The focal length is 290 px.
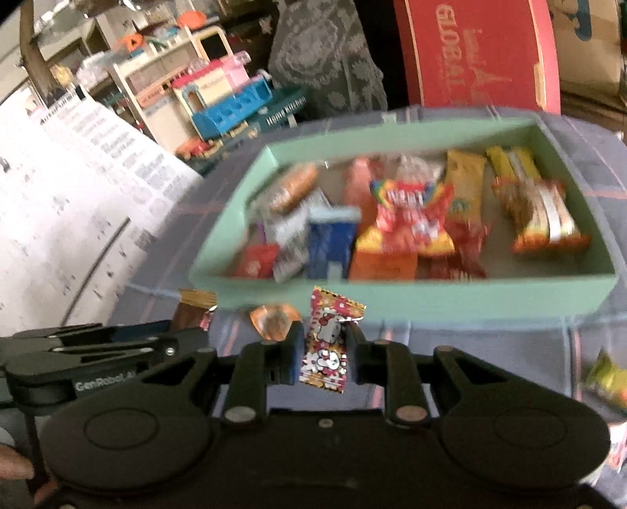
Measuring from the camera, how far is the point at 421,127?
1.075 feet

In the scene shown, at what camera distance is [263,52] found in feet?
3.35

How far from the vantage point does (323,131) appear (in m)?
0.51

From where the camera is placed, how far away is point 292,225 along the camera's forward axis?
0.30 m

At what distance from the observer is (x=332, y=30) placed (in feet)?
2.61

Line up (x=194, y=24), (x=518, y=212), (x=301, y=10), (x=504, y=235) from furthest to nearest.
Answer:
(x=301, y=10) > (x=194, y=24) > (x=504, y=235) > (x=518, y=212)

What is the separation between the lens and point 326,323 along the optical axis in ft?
0.49

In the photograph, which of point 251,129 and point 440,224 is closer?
point 440,224

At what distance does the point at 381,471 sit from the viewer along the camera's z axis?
3.9cm

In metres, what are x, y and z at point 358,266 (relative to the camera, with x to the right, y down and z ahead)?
(0.029, 0.007, 0.253)

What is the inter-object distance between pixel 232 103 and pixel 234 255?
2.324 feet

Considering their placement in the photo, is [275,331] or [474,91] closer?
[275,331]

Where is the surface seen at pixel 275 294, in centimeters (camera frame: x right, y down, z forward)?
(-4.2, 3.1, 24.3)

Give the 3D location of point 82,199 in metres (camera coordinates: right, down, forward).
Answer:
(-0.508, -0.124, 0.442)

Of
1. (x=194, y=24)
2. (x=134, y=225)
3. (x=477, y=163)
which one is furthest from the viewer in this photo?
(x=194, y=24)

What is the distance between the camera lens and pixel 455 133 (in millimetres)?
319

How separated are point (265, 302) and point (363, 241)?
10.4 centimetres

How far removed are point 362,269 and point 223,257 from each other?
16.5cm

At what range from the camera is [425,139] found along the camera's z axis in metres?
0.34

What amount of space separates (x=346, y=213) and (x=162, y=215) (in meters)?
0.47

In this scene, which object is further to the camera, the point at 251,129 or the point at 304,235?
the point at 251,129

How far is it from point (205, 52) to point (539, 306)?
1094 mm

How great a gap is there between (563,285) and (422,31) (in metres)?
0.57
